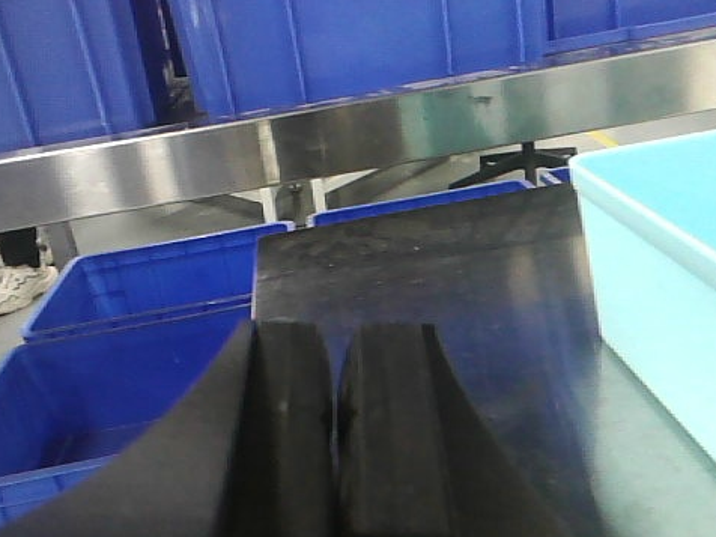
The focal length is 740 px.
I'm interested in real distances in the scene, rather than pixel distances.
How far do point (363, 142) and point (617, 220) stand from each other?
302 millimetres

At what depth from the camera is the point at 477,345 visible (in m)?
0.426

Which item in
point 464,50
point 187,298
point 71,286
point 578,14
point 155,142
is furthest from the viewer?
point 187,298

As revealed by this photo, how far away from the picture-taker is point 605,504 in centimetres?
30.6

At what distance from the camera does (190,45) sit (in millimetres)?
620

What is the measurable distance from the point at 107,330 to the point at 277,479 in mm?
1041

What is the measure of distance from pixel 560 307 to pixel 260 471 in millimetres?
387

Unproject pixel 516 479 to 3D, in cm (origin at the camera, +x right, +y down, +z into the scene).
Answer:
(1.7, 2.3, 8.5)

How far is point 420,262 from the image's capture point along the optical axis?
1.770ft

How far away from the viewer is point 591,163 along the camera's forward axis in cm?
38.1

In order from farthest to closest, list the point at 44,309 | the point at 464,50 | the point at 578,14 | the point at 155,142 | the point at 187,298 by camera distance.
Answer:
the point at 187,298 > the point at 44,309 > the point at 578,14 > the point at 464,50 > the point at 155,142

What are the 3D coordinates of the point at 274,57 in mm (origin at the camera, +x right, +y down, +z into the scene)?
(-72, -182, 629)

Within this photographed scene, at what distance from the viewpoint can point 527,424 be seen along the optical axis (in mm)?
356

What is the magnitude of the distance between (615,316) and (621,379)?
3.0 cm

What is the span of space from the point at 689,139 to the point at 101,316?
1.157 m

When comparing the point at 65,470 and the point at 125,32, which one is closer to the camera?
the point at 125,32

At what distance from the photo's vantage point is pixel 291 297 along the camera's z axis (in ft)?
1.687

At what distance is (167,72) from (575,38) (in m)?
0.423

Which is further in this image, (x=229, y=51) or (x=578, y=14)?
(x=578, y=14)

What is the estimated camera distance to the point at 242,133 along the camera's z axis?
0.590 meters

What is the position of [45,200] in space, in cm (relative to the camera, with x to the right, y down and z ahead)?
(-25.4, -5.5, 59.1)

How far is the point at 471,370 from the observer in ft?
1.326

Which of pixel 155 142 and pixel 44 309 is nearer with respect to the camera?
pixel 155 142
